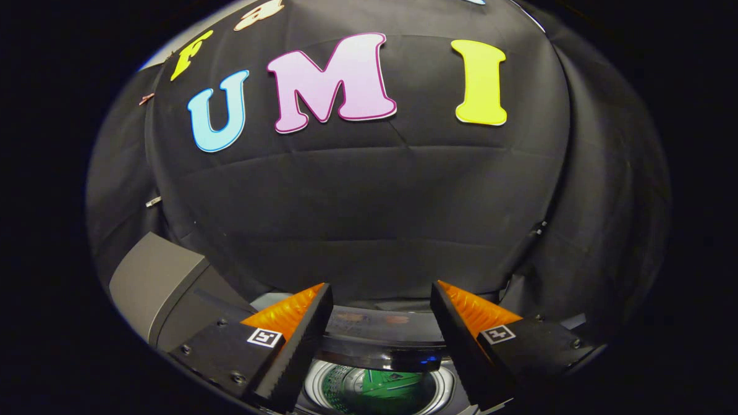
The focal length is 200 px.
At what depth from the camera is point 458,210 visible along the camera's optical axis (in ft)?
2.005

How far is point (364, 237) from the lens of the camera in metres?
0.717

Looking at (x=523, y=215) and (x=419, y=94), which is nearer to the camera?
(x=419, y=94)

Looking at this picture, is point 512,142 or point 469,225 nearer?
point 512,142

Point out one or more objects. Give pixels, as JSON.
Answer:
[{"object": "lid", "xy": [384, 341]}, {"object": "washing machine", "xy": [377, 391]}, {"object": "small square black-and-white marker", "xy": [264, 337]}]

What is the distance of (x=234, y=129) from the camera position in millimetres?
536

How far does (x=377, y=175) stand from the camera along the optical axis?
1.917 ft

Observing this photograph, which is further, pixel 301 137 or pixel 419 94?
pixel 301 137

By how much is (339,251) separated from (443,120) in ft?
2.087

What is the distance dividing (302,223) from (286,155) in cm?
28.7

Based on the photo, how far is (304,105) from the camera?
48.9 cm

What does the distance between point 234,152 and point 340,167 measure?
40.8 centimetres

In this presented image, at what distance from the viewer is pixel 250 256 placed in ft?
2.895

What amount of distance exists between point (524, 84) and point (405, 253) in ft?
2.639

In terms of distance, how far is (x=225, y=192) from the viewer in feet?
2.237

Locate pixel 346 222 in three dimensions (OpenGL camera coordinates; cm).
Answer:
(-7.8, -5.9, -69.0)

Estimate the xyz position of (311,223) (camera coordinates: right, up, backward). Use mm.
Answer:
(-209, -64, -709)

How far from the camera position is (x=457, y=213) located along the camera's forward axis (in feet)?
2.025
